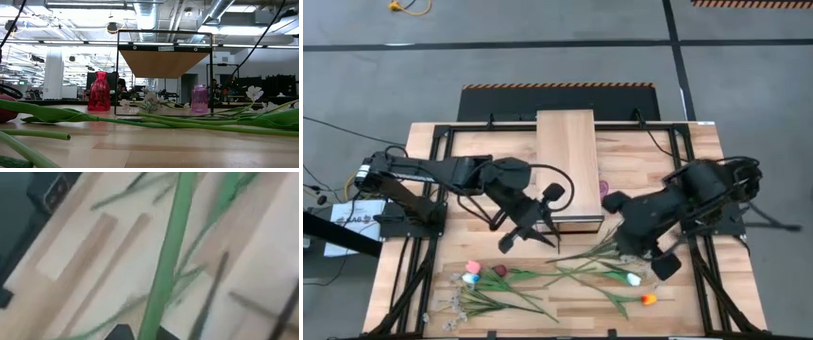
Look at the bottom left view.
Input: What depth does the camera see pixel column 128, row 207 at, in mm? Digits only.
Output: 492
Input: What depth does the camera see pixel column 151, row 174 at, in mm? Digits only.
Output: 505
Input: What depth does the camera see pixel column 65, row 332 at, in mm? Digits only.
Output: 446
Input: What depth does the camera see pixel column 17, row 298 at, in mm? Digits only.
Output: 452
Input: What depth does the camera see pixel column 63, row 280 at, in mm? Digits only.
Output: 462
